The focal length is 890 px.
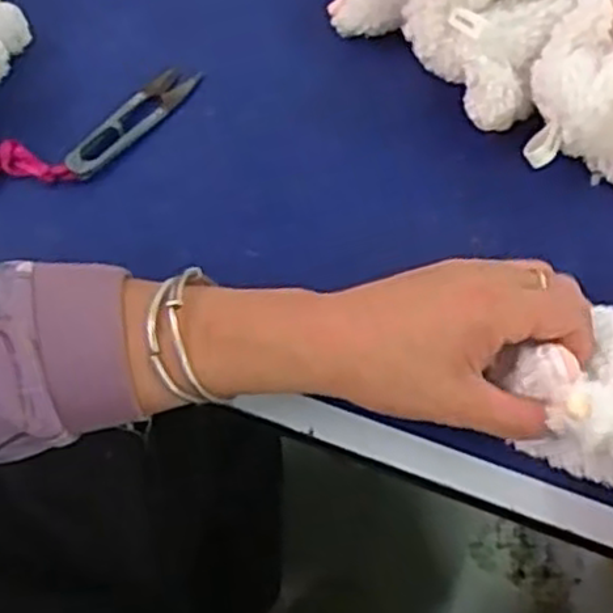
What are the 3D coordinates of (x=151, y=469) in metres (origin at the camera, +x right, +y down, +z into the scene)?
(-0.108, 0.113, 0.615)

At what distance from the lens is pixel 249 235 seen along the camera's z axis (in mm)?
506

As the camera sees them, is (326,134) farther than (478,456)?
Yes

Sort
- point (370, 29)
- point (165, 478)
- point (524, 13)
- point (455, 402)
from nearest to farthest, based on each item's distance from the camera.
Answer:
point (455, 402)
point (524, 13)
point (370, 29)
point (165, 478)

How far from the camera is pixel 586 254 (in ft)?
1.625

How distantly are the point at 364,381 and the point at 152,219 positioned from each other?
0.558ft

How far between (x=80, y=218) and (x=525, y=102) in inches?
10.28

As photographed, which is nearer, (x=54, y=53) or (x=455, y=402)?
(x=455, y=402)

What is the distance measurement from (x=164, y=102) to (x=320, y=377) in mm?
219

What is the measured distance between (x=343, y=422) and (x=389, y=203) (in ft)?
0.450

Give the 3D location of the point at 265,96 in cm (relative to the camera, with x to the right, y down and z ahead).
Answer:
(-2.5, -12.9, 54.6)

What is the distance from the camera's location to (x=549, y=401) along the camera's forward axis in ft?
1.340

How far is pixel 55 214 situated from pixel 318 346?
7.61 inches

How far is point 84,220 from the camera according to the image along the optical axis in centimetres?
50.6

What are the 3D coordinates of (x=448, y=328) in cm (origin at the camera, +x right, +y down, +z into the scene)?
(6.4, 1.0, 40.5)

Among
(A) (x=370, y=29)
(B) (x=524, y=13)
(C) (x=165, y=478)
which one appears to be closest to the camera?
(B) (x=524, y=13)

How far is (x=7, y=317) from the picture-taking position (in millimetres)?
410

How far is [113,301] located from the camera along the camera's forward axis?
42.4 centimetres

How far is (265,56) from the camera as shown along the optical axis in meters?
0.554

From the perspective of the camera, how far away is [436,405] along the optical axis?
0.417m

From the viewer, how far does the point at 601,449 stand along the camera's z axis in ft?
1.317

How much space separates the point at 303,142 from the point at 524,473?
0.759ft
